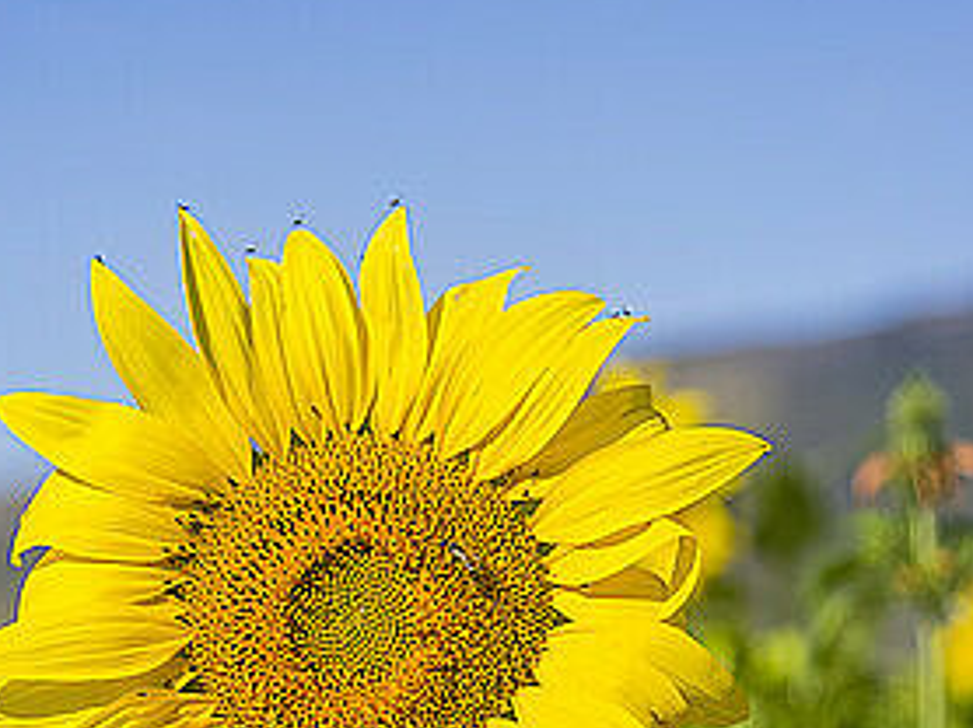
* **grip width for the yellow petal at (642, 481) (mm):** 16
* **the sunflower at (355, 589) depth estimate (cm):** 63
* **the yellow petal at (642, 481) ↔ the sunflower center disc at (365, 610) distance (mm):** 61
